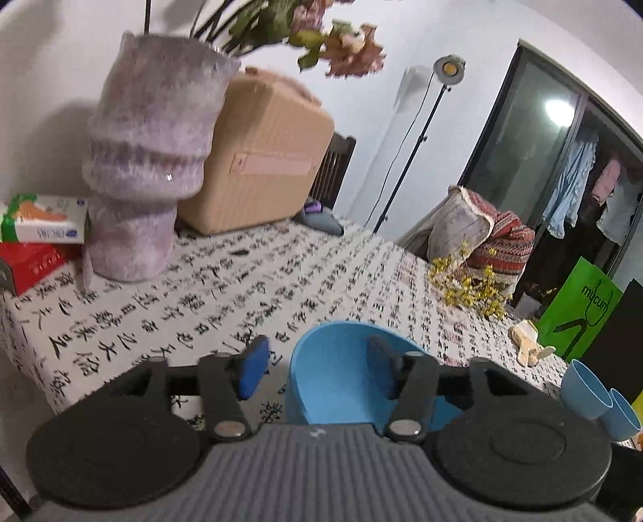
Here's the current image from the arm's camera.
### Find the distance between the bowl seen at (342,378) and the camera. Answer in cm.
The bowl seen at (342,378) sits about 25.9 centimeters away.

### whats closer to the camera the spot at pixel (273,492) or the spot at pixel (487,131)
It's the spot at pixel (273,492).

### Distance from the bowl seen at (342,378) to the spot at pixel (544,240)? Answer in cm.
It's about 342.4 centimeters.

### Is it the spot at pixel (544,240) or the spot at pixel (212,234) that's closer to the camera?
Should be the spot at pixel (212,234).

### How far do you reckon the spot at pixel (212,234) is from the spot at pixel (388,249)? Answer in cm.
It's about 48.1 centimeters.

### Under 100 centimeters from the camera, the spot at pixel (388,249)? (yes/no)
Yes

### How far away does the spot at pixel (434,348) sit from the point where this was shot? Answer in cm.
42.3 centimeters.

